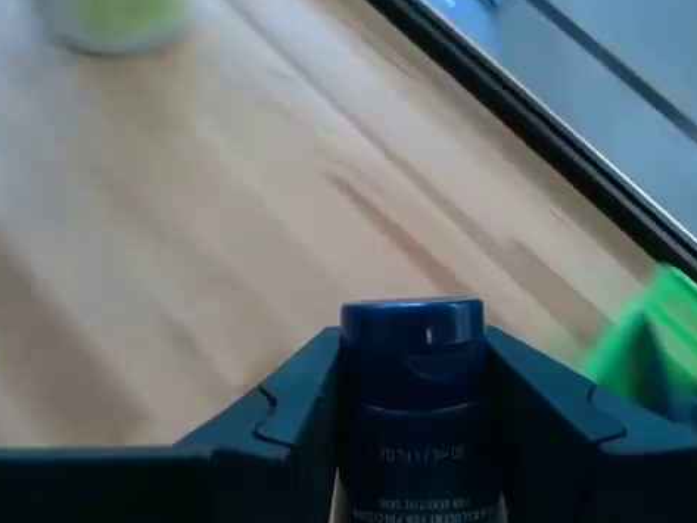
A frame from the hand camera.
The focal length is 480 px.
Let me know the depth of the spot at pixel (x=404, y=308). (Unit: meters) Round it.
0.09 meters
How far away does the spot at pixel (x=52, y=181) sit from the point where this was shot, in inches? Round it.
12 inches
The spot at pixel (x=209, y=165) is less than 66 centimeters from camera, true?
yes
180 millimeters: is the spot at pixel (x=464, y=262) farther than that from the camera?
yes
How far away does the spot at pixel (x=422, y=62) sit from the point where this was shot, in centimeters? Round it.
38 centimeters
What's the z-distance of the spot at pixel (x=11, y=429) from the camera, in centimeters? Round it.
25 centimeters
